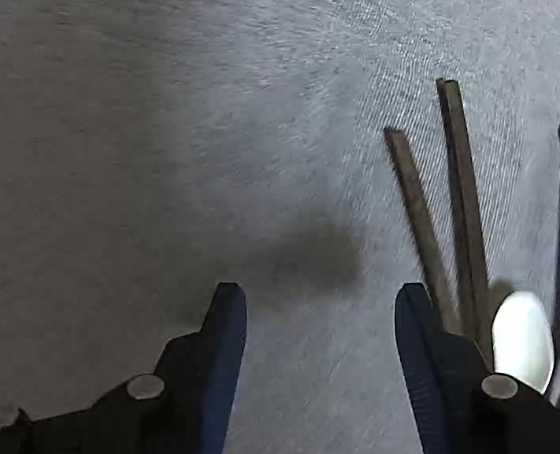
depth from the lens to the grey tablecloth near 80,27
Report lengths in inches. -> Roughly 4.2 in
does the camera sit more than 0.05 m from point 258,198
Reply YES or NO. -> YES
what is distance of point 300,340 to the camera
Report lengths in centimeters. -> Roughly 11.9 cm
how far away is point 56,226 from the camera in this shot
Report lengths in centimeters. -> Roughly 10.1 cm
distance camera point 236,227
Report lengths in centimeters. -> Roughly 11.6 cm
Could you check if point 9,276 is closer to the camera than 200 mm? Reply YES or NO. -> YES
